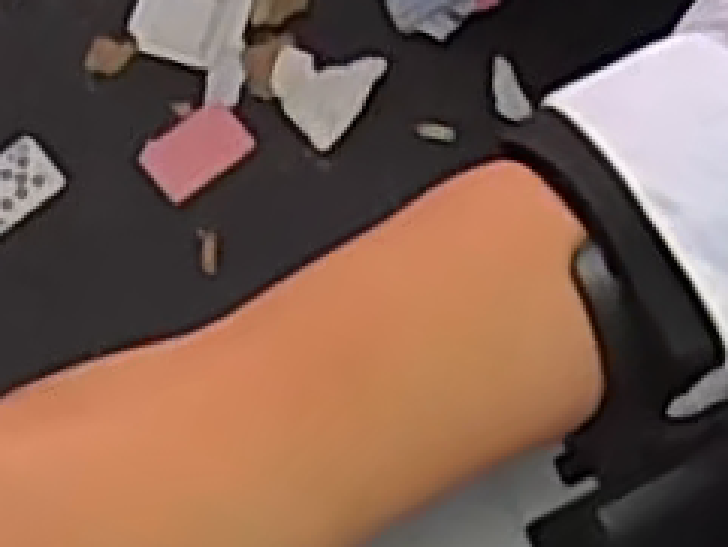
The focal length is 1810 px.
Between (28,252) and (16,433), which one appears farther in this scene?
(28,252)

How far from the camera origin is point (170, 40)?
4.757 ft

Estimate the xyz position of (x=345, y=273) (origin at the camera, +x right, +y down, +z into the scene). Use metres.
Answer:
(-0.004, 0.000, 0.354)

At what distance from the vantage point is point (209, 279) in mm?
1396

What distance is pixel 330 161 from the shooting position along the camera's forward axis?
1411mm

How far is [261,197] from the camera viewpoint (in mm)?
1408

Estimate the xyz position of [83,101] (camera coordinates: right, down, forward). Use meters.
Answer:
(-0.225, -0.138, 1.438)

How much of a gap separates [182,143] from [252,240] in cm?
9.7

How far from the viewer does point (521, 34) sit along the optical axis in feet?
4.781

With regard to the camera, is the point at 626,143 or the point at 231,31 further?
the point at 231,31

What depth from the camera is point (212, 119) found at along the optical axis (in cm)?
142.8

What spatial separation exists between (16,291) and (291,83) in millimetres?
271

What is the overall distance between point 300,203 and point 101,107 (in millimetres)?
182

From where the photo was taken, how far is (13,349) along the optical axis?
1.368 metres

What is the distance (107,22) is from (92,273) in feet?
0.702

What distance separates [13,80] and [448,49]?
1.153ft

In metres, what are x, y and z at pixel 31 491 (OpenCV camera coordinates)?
(-0.062, 0.041, 0.337)

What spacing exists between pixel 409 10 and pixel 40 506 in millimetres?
1141

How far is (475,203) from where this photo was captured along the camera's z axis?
0.358m

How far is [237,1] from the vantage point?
4.779ft

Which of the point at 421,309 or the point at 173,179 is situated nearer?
the point at 421,309
